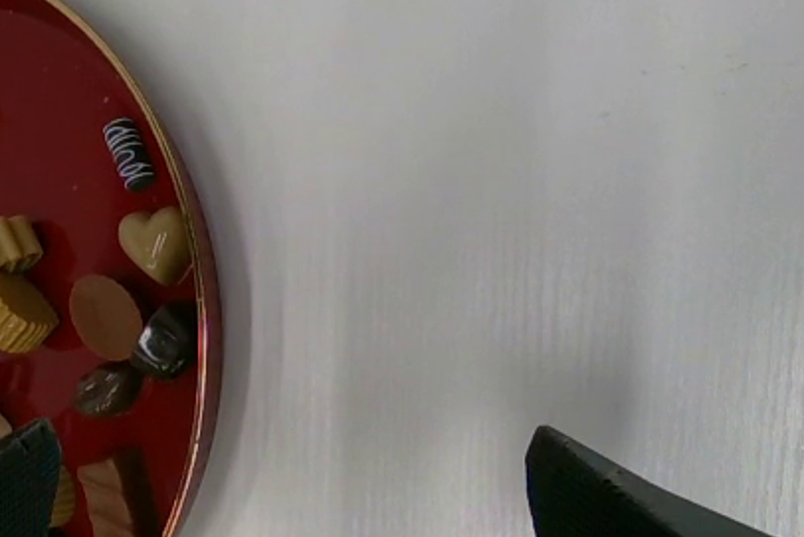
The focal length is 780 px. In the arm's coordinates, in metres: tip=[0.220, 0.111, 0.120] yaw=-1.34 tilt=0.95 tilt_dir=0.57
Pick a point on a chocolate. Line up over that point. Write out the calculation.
Chocolate: at (167, 347)
Where the gripper would land: (440, 406)
Gap right in the picture ≈ -0.086 m
Gap up in the picture ≈ 0.018 m
Picture right, in the arm's axes = (cos(yaw), sin(yaw)) = (cos(-1.34), sin(-1.34)) = (0.229, -0.973)
Picture up, in the arm's axes = (-sin(yaw), cos(yaw)) = (0.973, 0.229)
Move = gap right × picture right + gap up × picture up = -0.086 × (0.229, -0.973) + 0.018 × (0.973, 0.229) = (-0.002, 0.088) m
New position = tip + move = (0.220, 0.111) + (-0.002, 0.088) = (0.218, 0.199) m
Distance to move = √((-0.002)² + 0.088²) = 0.088 m
Lined up to begin with (within 0.02 m)? 0.088 ≥ 0.02, so no
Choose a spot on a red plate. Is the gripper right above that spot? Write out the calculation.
Red plate: at (38, 86)
Where the gripper would land: (440, 406)
Gap right in the picture ≈ -0.160 m
Gap up in the picture ≈ 0.121 m
Picture right, in the arm's axes = (cos(yaw), sin(yaw)) = (cos(-1.34), sin(-1.34)) = (0.229, -0.973)
Picture up, in the arm's axes = (-sin(yaw), cos(yaw)) = (0.973, 0.229)
Move = gap right × picture right + gap up × picture up = -0.160 × (0.229, -0.973) + 0.121 × (0.973, 0.229) = (0.081, 0.183) m
New position = tip + move = (0.220, 0.111) + (0.081, 0.183) = (0.301, 0.294) m
Distance to move = √(0.081² + 0.183²) = 0.200 m
Lined up (within 0.02 m)? 0.200 ≥ 0.02, so no
